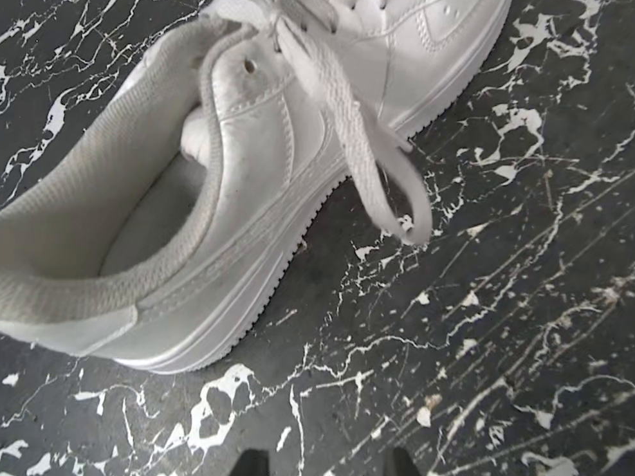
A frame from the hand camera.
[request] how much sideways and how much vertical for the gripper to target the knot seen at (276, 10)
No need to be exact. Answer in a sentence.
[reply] In its own frame, the gripper should go toward the knot seen at (276, 10) by 2 centimeters to the left and 8 centimeters up.
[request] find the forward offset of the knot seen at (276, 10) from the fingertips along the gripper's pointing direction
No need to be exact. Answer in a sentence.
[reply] The approach-axis offset between the TCP and the knot seen at (276, 10) is 10 centimeters.
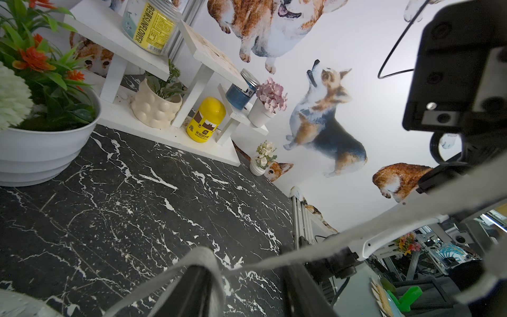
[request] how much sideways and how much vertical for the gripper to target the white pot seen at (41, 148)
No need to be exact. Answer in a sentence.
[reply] In its own frame, the gripper should go toward the white pot seen at (41, 148) by 22 centimeters to the left and 1 centimeter up.
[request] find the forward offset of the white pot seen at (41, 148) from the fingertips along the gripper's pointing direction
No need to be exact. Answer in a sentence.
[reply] The approach-axis offset between the TCP and the white pot seen at (41, 148) is 11 centimeters.
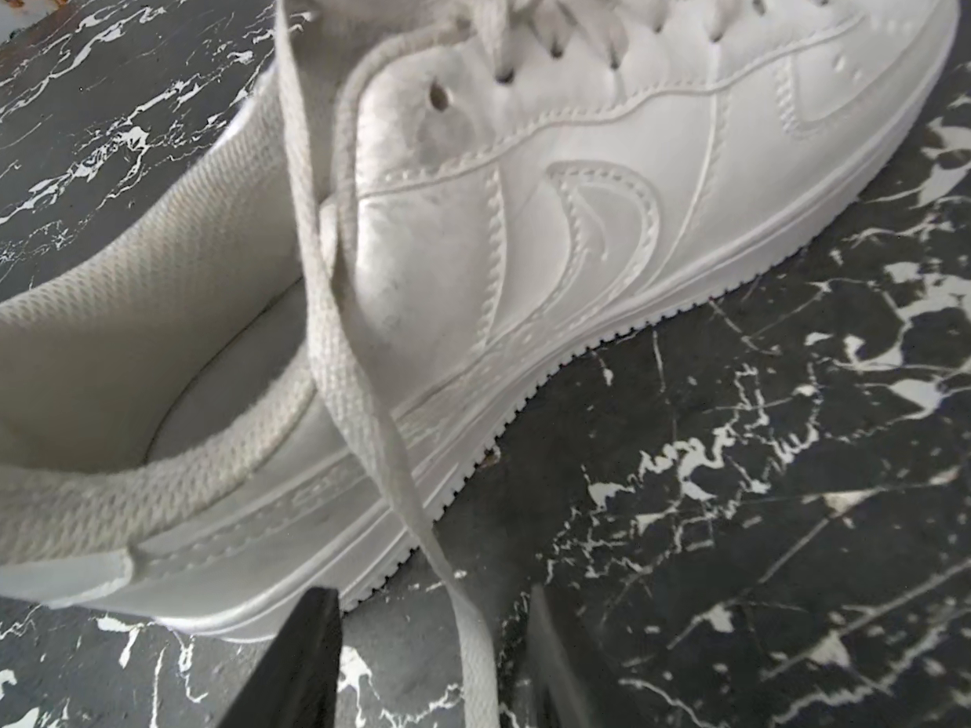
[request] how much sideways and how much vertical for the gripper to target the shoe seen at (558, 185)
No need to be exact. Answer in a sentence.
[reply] In its own frame, the gripper should go toward the shoe seen at (558, 185) by 2 centimeters to the right and 6 centimeters up.
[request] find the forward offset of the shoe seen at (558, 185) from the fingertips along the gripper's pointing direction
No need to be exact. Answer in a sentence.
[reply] The approach-axis offset between the TCP and the shoe seen at (558, 185) is 3 centimeters.
